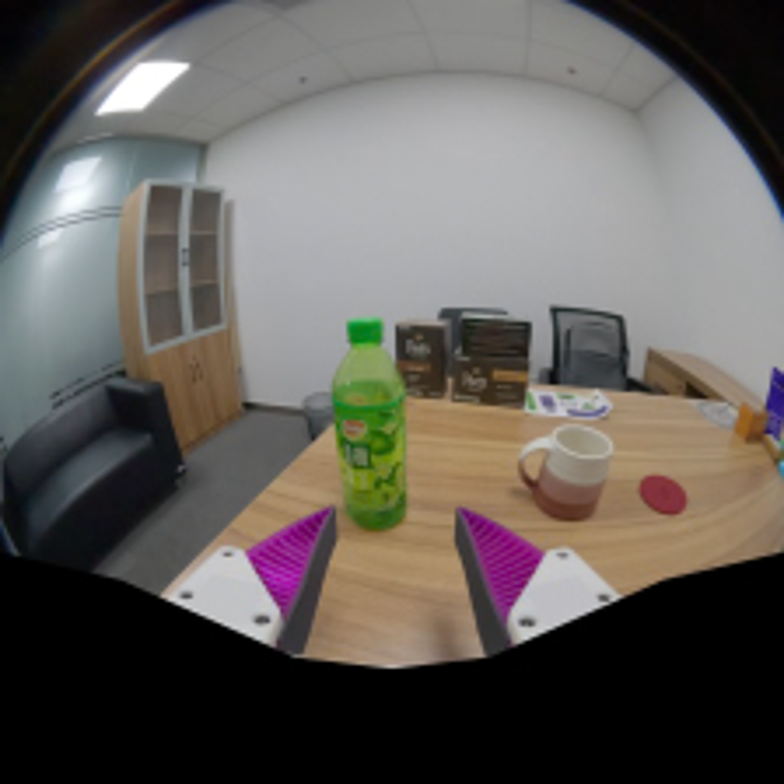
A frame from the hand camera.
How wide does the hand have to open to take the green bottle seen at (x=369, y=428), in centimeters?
5 cm
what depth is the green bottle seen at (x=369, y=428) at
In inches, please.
9 in
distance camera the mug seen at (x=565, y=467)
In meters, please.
0.25 m
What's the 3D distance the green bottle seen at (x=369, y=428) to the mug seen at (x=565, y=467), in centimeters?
19 cm
